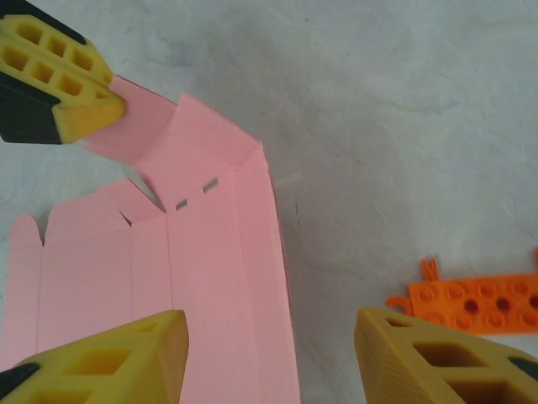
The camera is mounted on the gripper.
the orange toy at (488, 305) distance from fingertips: 15.6 cm.
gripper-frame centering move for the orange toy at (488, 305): Right: 12.4 cm, then down: 6.0 cm.
